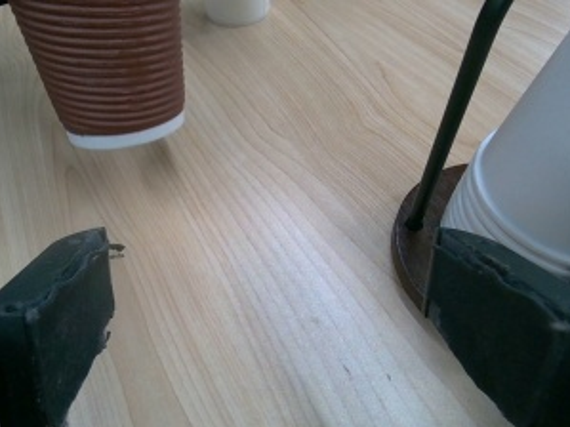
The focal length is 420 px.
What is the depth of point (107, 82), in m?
0.18
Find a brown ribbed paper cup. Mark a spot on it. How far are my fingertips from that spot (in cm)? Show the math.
Where the fingertips would meet: at (268, 252), depth ≈ 11.2 cm
Brown ribbed paper cup: at (103, 42), depth ≈ 16.6 cm
Ahead = object depth - fingertip depth = 16.6 - 11.2 = 5.4 cm
Right of the fingertips ≈ -6.2 cm
Down from the fingertips ≈ -8.1 cm
Distance = √(ahead² + right² + down²) = √(5.4² + (-6.2)² + (-8.1)²) = 11.5 cm
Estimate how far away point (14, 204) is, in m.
0.25
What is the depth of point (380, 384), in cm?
17.3
